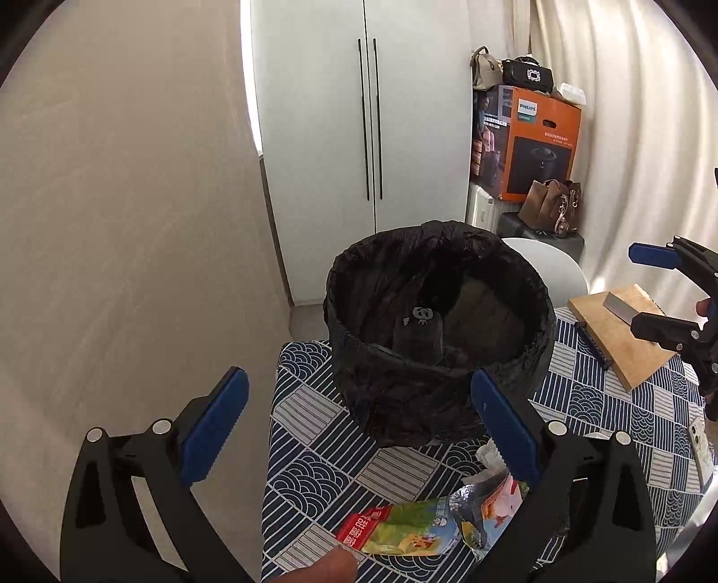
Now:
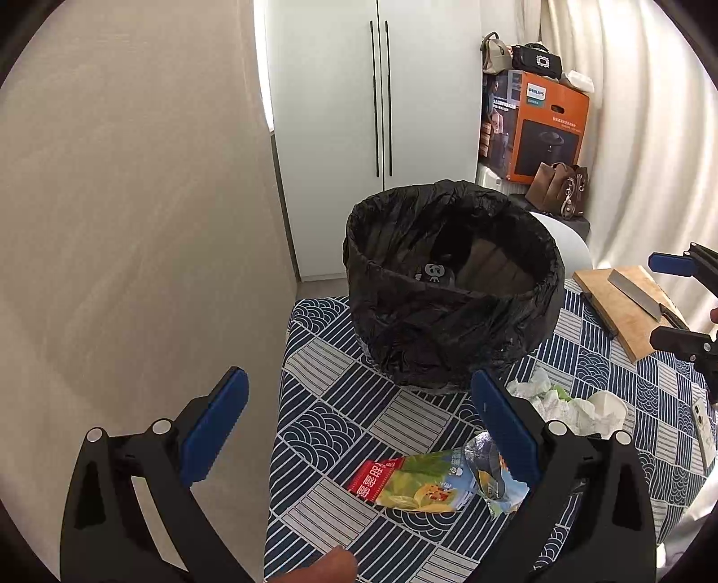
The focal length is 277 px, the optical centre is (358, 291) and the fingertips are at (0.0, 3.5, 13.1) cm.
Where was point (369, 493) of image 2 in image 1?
[355, 543]
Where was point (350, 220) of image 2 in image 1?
[330, 276]
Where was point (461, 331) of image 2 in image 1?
[441, 404]
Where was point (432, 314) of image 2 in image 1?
[412, 389]
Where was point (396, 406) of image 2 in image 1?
[383, 454]
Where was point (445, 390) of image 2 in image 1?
[431, 443]
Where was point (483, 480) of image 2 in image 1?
[466, 531]
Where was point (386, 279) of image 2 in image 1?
[364, 355]
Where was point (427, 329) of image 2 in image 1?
[407, 402]
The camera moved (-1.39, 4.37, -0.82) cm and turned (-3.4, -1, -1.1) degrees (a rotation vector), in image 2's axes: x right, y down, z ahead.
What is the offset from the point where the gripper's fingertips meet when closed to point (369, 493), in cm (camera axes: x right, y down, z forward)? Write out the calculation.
Same point in image 1: (355, 543)
Lens distortion: too large to triangulate
Estimated depth ≈ 20.0 cm
Right of the camera ≈ 1.1 cm
Down from the camera ≈ 18.1 cm
Offset = (right, down, depth) - fingertips = (1.1, 18.1, 20.0) - (0.0, 3.5, 13.1) = (1.1, 14.6, 6.9) cm
Between the fingers? no
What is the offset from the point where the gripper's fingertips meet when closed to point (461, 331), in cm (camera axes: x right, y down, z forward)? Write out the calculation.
Same point in image 1: (441, 404)
Lens distortion: too large to triangulate
Estimated depth ≈ 19.7 cm
Right of the camera ≈ 7.8 cm
Down from the camera ≈ 3.0 cm
Offset = (right, down, depth) - fingertips = (7.8, 3.0, 19.7) - (0.0, 3.5, 13.1) = (7.8, -0.5, 6.6) cm
Between the fingers? no
